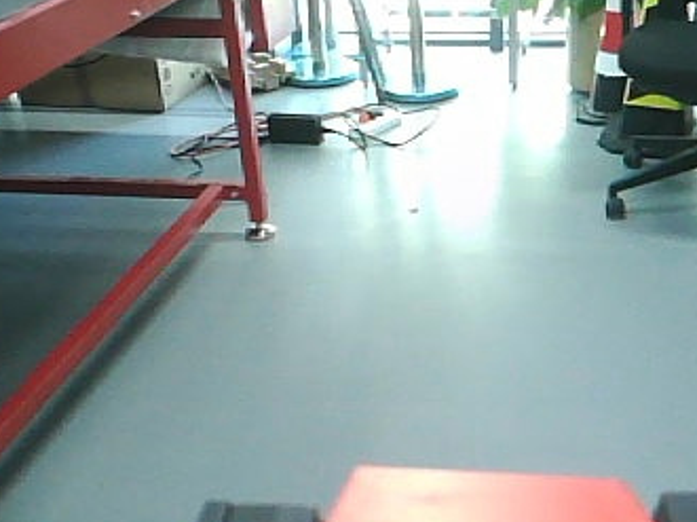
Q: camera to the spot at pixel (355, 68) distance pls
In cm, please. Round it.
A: roughly 391 cm
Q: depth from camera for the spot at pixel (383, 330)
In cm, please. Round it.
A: roughly 221 cm
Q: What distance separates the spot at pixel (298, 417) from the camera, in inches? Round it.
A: roughly 77 in
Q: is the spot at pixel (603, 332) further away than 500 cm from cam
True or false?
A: false
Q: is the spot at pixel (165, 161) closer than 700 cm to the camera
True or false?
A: true
